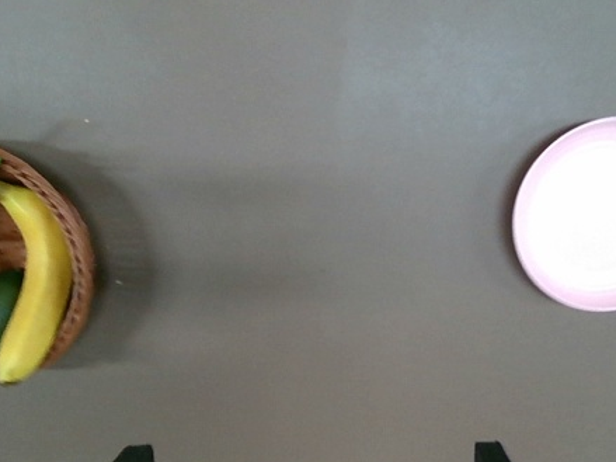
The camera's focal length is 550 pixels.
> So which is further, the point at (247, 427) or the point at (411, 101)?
The point at (247, 427).
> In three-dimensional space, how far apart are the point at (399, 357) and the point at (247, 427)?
Approx. 19.6cm.
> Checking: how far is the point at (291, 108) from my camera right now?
Approx. 55.6cm.
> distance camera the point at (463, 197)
Approx. 55.5cm.
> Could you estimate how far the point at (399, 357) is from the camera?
Approx. 59.5cm.
